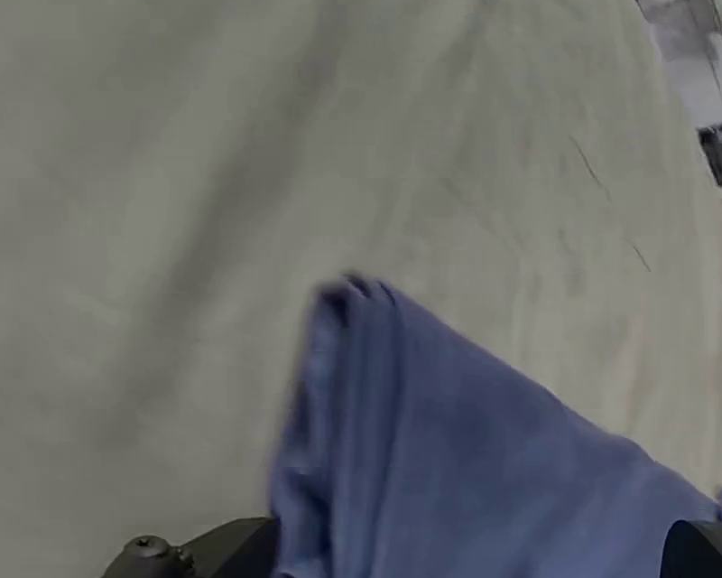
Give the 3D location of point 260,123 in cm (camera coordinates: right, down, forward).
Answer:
(-3.0, -4.6, 14.1)

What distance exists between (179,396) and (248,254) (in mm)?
40

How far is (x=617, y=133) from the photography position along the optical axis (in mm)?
443

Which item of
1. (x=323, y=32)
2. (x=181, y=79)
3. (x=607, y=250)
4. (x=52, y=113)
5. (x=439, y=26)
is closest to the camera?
(x=52, y=113)

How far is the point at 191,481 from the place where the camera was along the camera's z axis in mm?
110

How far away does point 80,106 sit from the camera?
0.341ft

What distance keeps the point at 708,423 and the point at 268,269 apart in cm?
65.0

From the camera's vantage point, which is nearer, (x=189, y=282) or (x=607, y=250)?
(x=189, y=282)

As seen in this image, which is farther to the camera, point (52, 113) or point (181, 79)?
point (181, 79)

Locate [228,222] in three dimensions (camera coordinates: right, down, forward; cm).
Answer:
(-3.4, -1.7, 13.0)

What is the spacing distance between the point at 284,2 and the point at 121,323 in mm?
114

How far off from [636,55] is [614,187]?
1.374ft

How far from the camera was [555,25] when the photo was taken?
0.36 meters

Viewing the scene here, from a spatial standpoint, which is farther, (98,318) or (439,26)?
(439,26)

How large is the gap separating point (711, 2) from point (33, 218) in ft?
12.58

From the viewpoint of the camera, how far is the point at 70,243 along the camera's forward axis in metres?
0.10

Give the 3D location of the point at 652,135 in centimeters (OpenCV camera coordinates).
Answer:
(38.6, -21.4, 59.7)

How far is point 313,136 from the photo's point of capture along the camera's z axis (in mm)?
156

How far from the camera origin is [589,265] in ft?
1.02

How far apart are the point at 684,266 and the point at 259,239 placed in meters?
0.61

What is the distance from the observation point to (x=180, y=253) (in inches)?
4.68

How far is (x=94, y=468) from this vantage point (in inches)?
3.73

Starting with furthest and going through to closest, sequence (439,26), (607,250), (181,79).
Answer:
(607,250), (439,26), (181,79)
